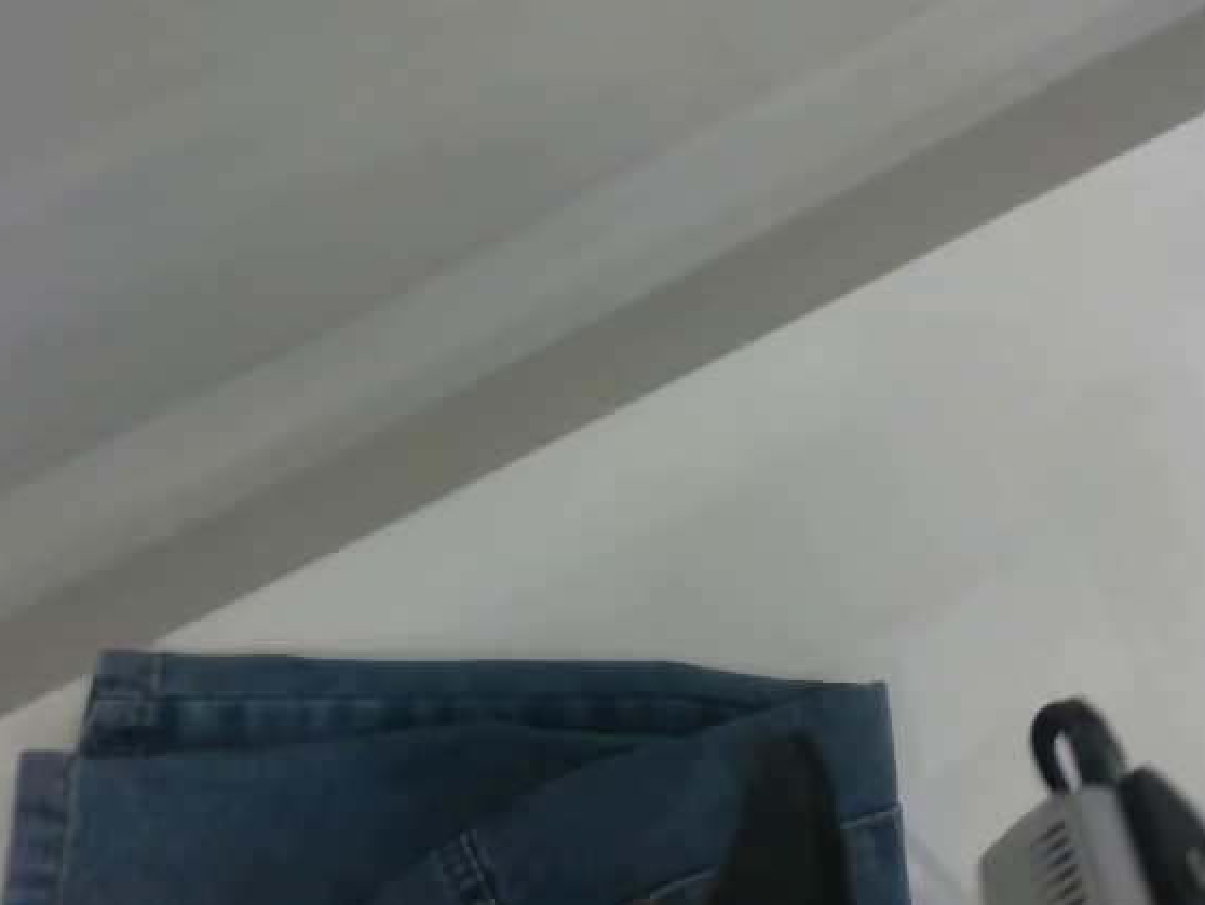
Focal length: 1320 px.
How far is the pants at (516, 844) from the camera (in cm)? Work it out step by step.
True size ≈ 29.2 cm
Edge pixels: (11, 844), (903, 844)
Apparent size = 903 - 11 = 892 px
Distance from the camera = focal length · true size / apparent size = 1320 · 29.2 / 892 = 43.2 cm
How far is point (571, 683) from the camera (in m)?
0.452
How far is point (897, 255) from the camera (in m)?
0.504
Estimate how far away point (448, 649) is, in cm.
45.8
